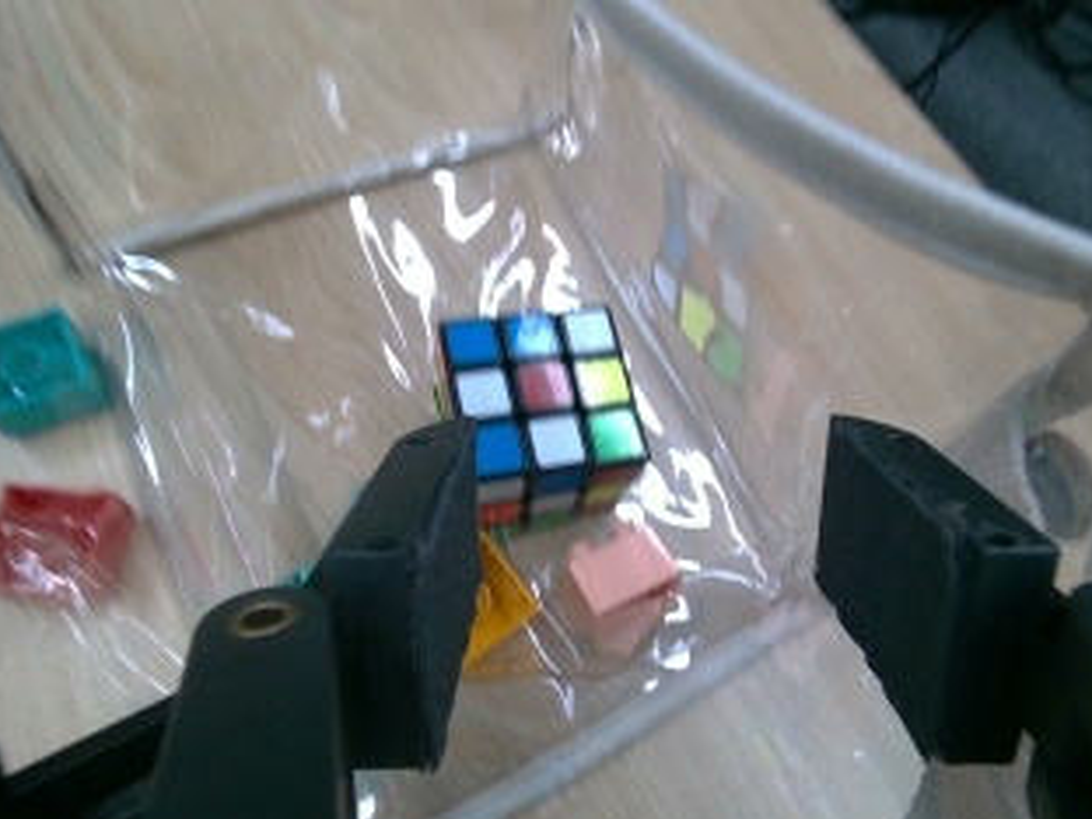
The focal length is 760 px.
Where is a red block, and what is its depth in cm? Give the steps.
Location: (54, 544)
Opposite edges: (45, 596), (60, 492)
Span in pixels = √((60 - 45)² + (596 - 492)²) = 105 px
Physical span ≈ 3.3 cm
Distance from the camera = focal length · physical span / span in pixels = 760 · 3.3 / 105 = 23.9 cm
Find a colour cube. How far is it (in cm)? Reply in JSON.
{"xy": [533, 362], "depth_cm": 23.6}
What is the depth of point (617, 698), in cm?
25.3
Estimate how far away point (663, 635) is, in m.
0.264
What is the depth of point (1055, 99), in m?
1.482
